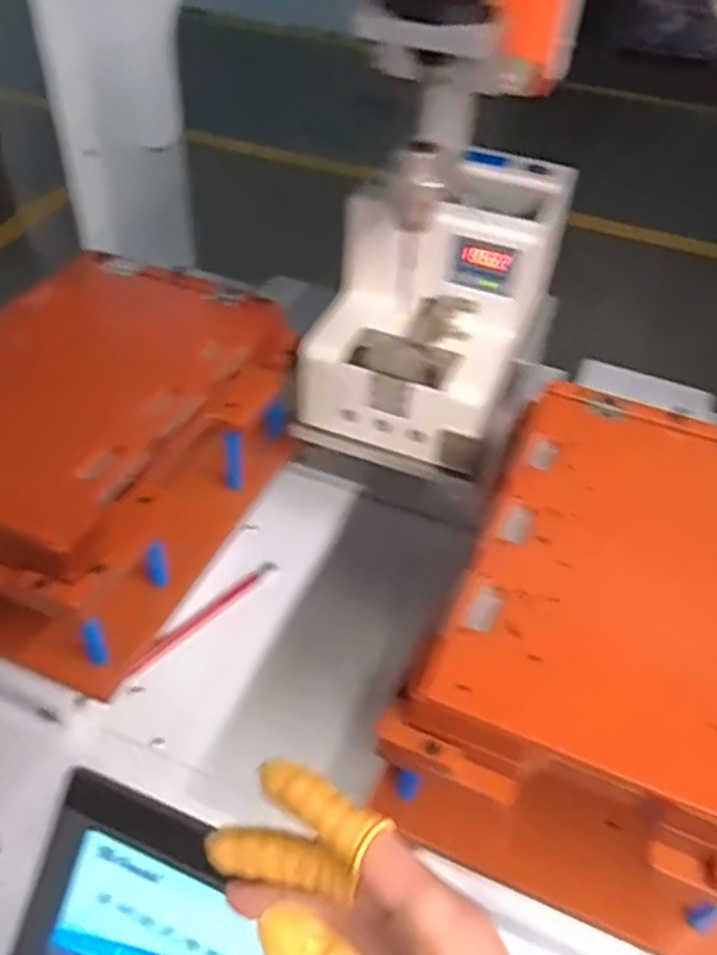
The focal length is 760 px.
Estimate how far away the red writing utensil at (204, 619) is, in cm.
55.1
